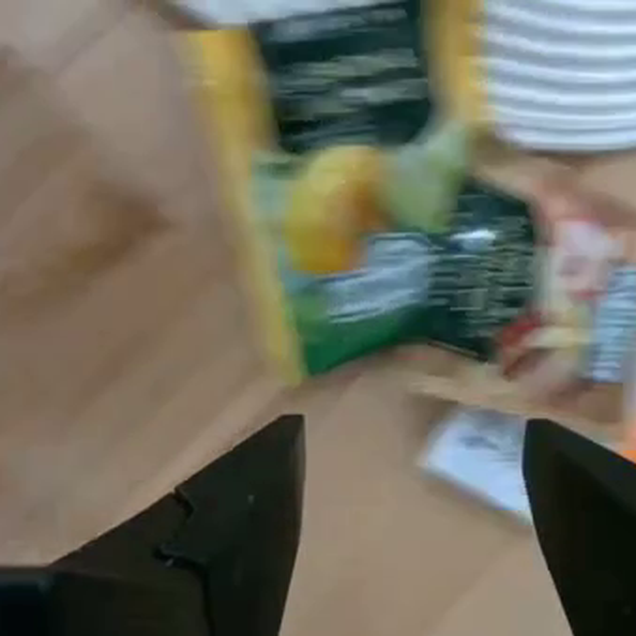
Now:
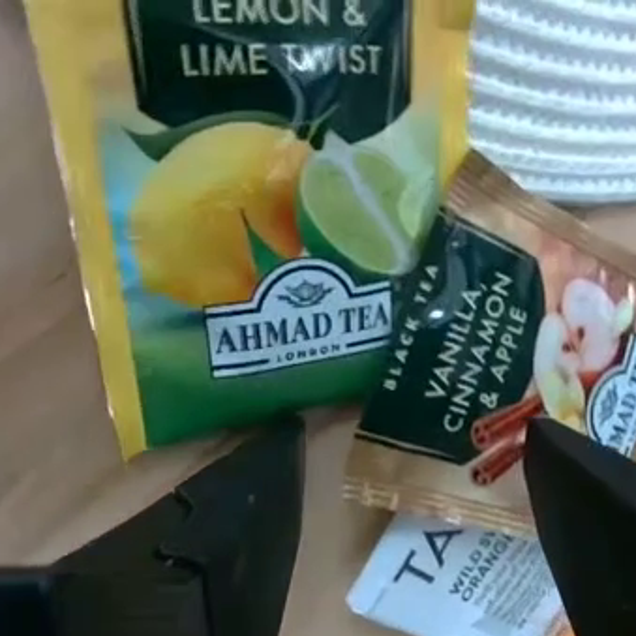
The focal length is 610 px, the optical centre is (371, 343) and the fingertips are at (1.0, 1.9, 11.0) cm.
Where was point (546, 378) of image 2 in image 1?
[556, 296]
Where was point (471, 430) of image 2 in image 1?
[502, 336]
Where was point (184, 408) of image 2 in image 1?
[331, 346]
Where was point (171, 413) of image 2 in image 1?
[323, 351]
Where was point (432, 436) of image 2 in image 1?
[476, 340]
